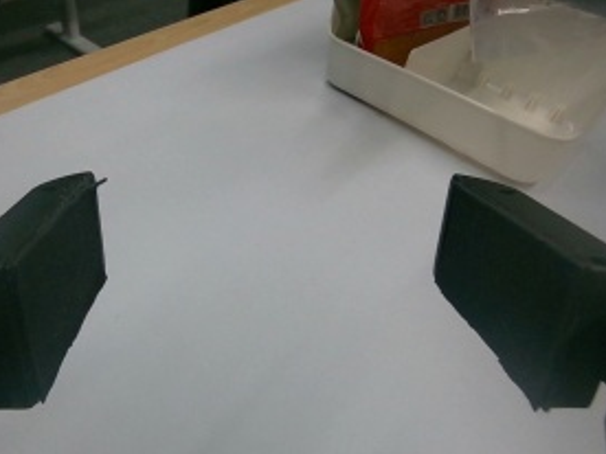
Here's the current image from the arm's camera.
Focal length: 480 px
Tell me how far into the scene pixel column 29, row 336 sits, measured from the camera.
about 0.069 meters
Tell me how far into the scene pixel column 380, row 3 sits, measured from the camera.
about 0.393 meters
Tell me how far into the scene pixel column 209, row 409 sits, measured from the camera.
about 0.227 meters
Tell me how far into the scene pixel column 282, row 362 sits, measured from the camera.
about 0.252 meters
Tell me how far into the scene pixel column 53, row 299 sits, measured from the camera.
about 0.077 meters
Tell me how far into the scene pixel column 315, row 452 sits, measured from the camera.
about 0.224 meters
